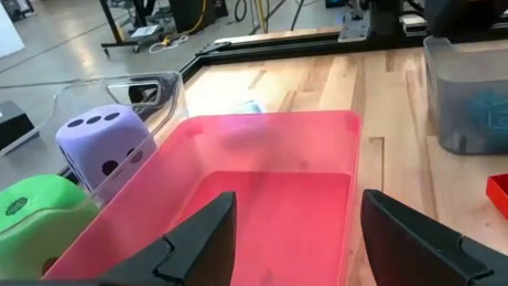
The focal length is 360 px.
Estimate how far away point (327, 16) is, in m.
3.450
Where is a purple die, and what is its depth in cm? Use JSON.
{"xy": [100, 137], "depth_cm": 35.8}
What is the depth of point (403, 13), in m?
0.633
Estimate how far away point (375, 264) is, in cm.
9.4
